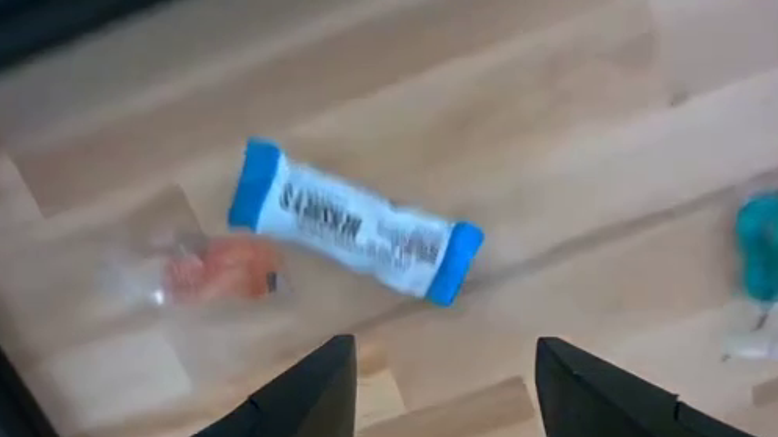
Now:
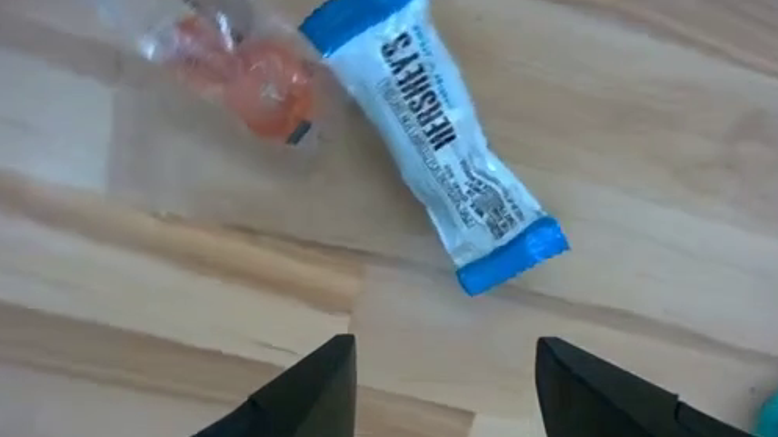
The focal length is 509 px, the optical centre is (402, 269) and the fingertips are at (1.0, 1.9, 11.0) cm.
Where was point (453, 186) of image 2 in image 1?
[380, 251]
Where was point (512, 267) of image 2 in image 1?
[460, 270]
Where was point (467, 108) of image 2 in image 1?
[359, 196]
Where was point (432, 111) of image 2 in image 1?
[336, 217]
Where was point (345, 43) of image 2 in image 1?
[259, 214]
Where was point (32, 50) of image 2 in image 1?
[106, 338]
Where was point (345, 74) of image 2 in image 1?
[272, 232]
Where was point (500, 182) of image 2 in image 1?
[408, 229]
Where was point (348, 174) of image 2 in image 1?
[319, 284]
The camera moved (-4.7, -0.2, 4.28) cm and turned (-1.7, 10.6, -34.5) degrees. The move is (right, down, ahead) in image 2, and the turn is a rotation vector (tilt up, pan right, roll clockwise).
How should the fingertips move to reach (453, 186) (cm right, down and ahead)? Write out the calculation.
In image 1: (380, 251)
Lens distortion: small
Without the rotation = (380, 251) rotated by (1.7, -10.6, 34.5) degrees = (309, 199)
Shift in x = 309 - 453 = -144 px
Pixels from centre = 309 - 402 = -93 px
Depth = (focal length * move right - pixels from centre * move ahead) / shift = (509 * (-4.7) - (-93) * 4.28) / (-144) = (-2392.3 - (-398.04)) / (-144) = -1994.26 / (-144) = 13.8 cm
Right of the camera = (x - centre x) * depth / focal length = (453 - 402) * 13.8 / 509 = 1.4 cm
Down from the camera = (y - centre y) * depth / focal length = (186 - 269) * 13.8 / 509 = -2.3 cm
From the fingertips = (right, down, depth) - fingertips = (1.4, -2.3, 13.8) - (1.0, 1.9, 11.0) = (0.4, -4.2, 2.8) cm
If I closed now, would that point be between the fingertips? no
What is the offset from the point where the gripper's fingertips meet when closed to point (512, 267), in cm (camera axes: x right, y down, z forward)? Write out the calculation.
In image 1: (460, 270)
Lens distortion: small
Without the rotation = (460, 270) rotated by (1.7, -10.6, 34.5) degrees = (365, 261)
Shift in x = 365 - 512 = -147 px
Pixels from centre = 365 - 402 = -37 px
Depth = (focal length * move right - pixels from centre * move ahead) / shift = (509 * (-4.7) - (-37) * 4.28) / (-147) = (-2392.3 - (-158.36)) / (-147) = -2233.94 / (-147) = 15.2 cm
Right of the camera = (x - centre x) * depth / focal length = (512 - 402) * 15.2 / 509 = 3.3 cm
Down from the camera = (y - centre y) * depth / focal length = (267 - 269) * 15.2 / 509 = -0.1 cm
From the fingertips = (right, down, depth) - fingertips = (3.3, -0.1, 15.2) - (1.0, 1.9, 11.0) = (2.3, -2.0, 4.2) cm
If I closed now, would that point be between the fingertips? no
